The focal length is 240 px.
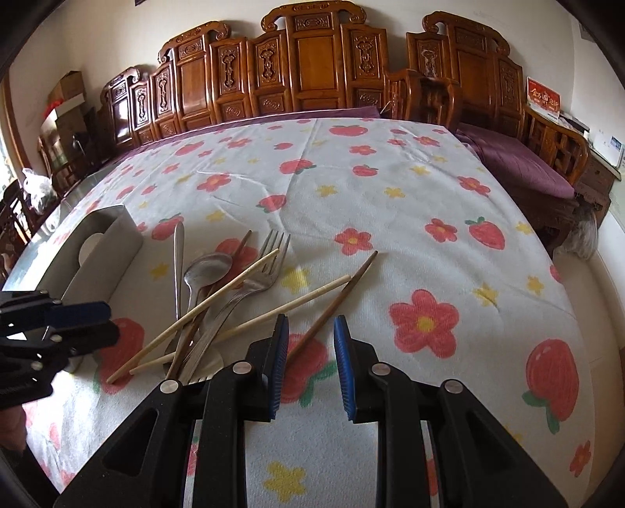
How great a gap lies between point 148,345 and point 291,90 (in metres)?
1.228

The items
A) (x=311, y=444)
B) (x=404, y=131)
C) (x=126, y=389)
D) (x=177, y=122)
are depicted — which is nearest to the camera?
(x=311, y=444)

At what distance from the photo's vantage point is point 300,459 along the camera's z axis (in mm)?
105

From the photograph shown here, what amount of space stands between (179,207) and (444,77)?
0.772 metres

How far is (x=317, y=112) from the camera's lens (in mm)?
945

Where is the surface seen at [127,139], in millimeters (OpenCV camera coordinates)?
(-1323, -895, 1183)

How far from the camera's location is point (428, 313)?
0.161 meters

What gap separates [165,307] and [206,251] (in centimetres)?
7.2

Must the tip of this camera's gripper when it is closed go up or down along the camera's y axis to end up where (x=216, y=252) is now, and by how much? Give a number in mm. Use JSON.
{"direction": "up", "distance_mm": 47}

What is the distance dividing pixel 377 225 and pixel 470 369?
0.514ft

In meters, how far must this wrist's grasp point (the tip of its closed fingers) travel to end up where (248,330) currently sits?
0.062

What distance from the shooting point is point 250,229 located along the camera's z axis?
244 millimetres

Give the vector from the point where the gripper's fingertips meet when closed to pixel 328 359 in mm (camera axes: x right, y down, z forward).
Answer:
(10, 26, 19)

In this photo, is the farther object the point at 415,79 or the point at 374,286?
the point at 415,79

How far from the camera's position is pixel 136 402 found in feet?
0.413

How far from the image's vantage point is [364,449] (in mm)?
107

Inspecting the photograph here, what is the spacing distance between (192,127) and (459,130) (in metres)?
1.373

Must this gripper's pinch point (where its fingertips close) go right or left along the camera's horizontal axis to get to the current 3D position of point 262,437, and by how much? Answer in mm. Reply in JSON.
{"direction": "left", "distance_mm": 31}

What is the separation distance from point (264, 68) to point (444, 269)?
4.178ft

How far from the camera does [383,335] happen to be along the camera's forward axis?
0.155 meters

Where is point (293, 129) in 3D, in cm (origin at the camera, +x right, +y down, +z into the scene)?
(-3.7, -28.9, 46.3)

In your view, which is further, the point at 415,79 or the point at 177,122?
the point at 177,122

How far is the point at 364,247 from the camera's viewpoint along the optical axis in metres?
0.212

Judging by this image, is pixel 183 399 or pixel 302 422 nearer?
pixel 183 399

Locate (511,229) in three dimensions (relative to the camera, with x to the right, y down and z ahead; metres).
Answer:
(0.239, -0.040, 0.211)

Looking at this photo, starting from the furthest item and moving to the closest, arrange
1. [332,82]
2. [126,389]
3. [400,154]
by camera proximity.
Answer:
[332,82] > [400,154] > [126,389]

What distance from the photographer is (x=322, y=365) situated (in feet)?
0.479
